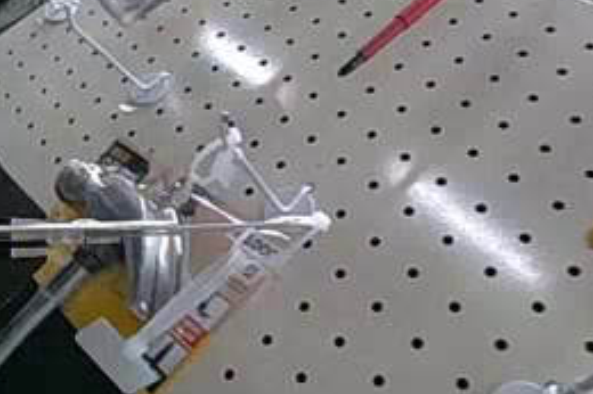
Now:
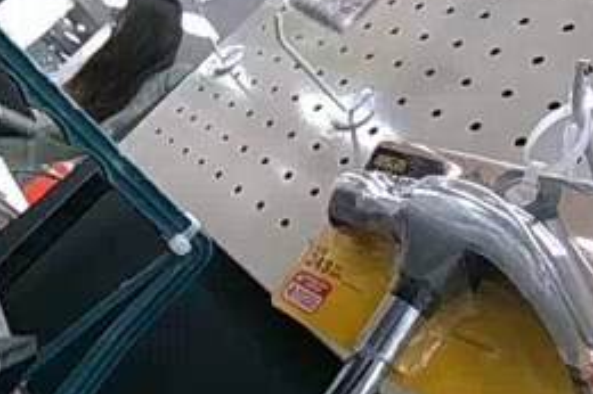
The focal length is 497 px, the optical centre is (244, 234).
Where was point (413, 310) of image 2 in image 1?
[82, 270]
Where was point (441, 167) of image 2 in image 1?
[146, 166]
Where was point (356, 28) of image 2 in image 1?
[174, 11]
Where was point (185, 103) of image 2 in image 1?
[15, 47]
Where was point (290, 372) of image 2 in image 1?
hidden
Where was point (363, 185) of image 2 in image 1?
[81, 172]
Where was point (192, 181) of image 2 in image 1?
[7, 126]
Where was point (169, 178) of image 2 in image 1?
out of view
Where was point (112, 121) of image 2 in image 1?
out of view
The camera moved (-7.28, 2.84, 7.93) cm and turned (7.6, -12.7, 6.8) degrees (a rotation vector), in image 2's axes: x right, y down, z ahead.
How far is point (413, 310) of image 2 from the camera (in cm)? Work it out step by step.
In image 1: (82, 270)
Lens distortion: small
Without the rotation = (82, 270) rotated by (-7.6, 12.7, -6.8) degrees = (204, 346)
Disparity in x = 204 - 413 = -209 px
Pixels from centre = 204 - 244 = -40 px
Depth = (focal length * move right - pixels from centre * move ahead) / disparity = (497 * (-7.28) - (-40) * 7.93) / (-209) = (-3618.16 - (-317.2)) / (-209) = -3300.96 / (-209) = 15.8 cm
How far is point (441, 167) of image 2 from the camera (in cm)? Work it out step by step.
In image 1: (146, 166)
Lens distortion: small
Without the rotation = (146, 166) rotated by (-7.6, 12.7, -6.8) degrees = (254, 238)
Disparity in x = 254 - 441 = -187 px
Pixels from centre = 254 - 244 = 10 px
Depth = (focal length * move right - pixels from centre * move ahead) / disparity = (497 * (-7.28) - 10 * 7.93) / (-187) = (-3618.16 - 79.3) / (-187) = -3697.46 / (-187) = 19.8 cm
